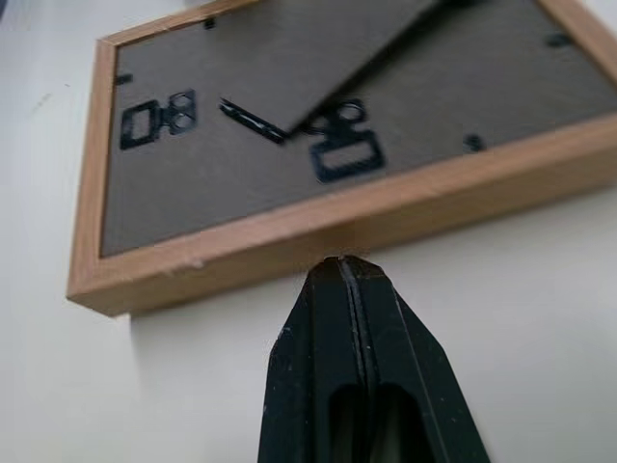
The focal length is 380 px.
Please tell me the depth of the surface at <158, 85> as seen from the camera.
14.1 centimetres or so.
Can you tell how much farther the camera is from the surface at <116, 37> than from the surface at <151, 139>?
The surface at <116, 37> is 3.6 centimetres farther back.
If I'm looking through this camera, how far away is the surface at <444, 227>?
10.8 centimetres, roughly.
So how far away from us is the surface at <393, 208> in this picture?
I'd estimate 9.5 centimetres.
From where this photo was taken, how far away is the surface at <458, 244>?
10.7 centimetres, roughly.
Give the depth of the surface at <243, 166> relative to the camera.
I'd estimate 11.2 centimetres.
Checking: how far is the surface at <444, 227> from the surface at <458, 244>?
Around 0.6 centimetres, point to point.
